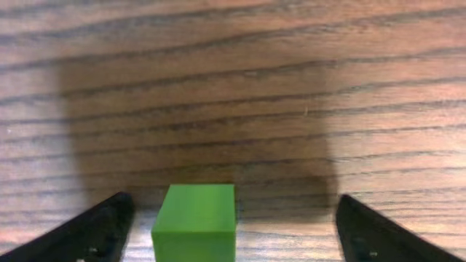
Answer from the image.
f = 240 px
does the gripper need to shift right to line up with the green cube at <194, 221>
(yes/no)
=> No.
